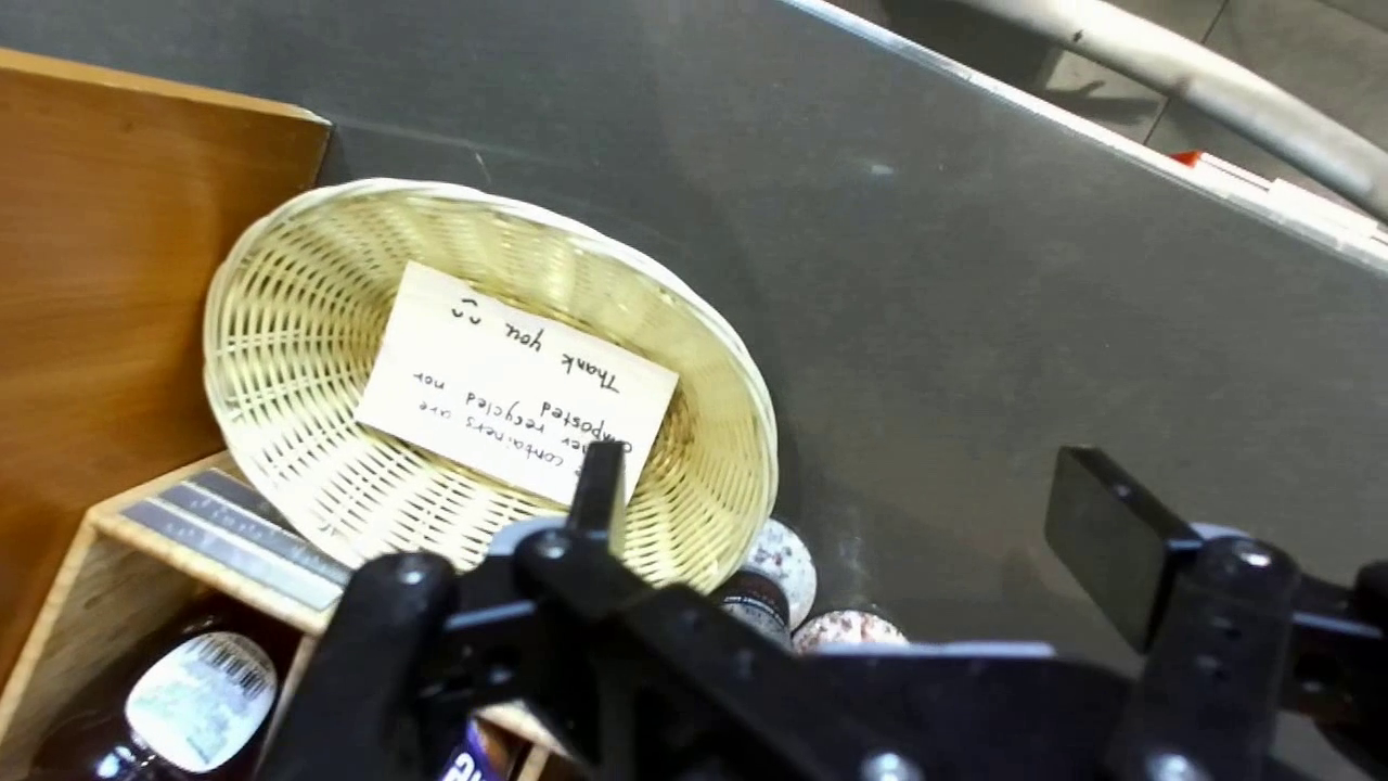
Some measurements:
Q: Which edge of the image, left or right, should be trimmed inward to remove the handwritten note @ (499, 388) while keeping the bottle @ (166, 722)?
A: Right
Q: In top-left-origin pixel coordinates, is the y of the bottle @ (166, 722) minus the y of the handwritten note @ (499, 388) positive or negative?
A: Positive
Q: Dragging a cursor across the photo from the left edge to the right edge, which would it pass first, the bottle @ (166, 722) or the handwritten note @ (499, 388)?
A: The bottle
